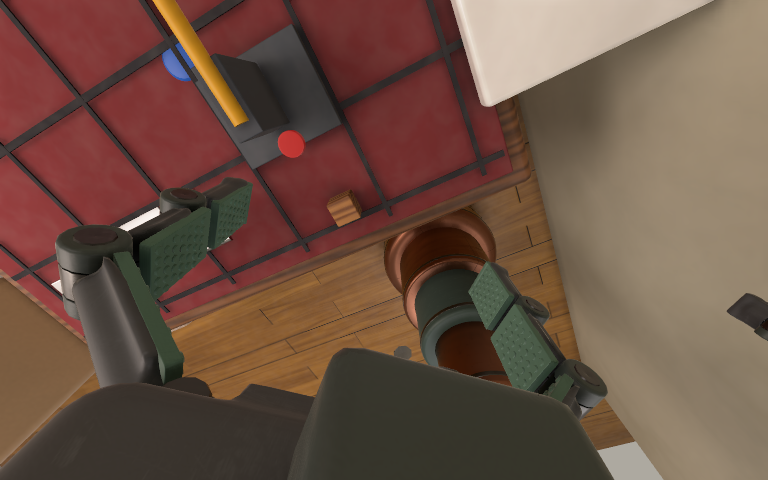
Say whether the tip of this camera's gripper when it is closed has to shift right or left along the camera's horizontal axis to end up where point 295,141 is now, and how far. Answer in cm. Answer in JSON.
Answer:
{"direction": "left", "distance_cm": 10.0}

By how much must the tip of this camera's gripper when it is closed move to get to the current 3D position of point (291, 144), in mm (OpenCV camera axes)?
(-105, -118, 190)

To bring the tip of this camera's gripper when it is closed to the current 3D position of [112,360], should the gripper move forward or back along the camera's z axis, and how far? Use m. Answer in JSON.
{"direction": "back", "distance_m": 0.107}

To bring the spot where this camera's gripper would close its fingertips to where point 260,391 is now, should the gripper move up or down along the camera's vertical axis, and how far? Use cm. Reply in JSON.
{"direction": "down", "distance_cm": 2.5}

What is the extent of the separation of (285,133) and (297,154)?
0.089 feet

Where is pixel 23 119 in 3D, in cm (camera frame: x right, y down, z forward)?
(-65.1, -21.8, 53.4)

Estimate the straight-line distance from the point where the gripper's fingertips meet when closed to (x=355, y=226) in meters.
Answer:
0.461

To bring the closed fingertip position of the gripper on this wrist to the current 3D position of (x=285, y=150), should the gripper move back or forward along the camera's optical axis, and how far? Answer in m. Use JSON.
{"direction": "forward", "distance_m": 0.193}

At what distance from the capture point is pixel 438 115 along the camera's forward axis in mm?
532

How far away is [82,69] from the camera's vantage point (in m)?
0.499

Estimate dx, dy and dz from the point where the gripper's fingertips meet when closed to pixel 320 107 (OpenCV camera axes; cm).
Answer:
(-10.1, -22.8, 33.4)

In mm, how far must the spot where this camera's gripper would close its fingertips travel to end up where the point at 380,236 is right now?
477

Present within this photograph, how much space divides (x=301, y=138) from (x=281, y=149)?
29 mm

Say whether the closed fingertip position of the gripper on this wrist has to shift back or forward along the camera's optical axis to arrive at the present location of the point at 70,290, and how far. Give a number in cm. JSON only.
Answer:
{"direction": "back", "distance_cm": 8.9}

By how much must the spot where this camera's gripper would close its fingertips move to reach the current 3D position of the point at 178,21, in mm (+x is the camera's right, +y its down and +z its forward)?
(-227, -251, 167)

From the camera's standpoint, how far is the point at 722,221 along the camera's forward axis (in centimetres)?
56.5

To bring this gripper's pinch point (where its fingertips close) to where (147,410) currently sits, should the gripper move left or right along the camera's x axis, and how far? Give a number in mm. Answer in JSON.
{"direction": "left", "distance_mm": 23}

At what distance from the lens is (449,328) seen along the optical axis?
0.869m

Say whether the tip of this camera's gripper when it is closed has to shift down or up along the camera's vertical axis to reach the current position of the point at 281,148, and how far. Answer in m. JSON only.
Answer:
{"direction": "up", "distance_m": 0.114}

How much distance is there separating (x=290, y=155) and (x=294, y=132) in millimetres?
28
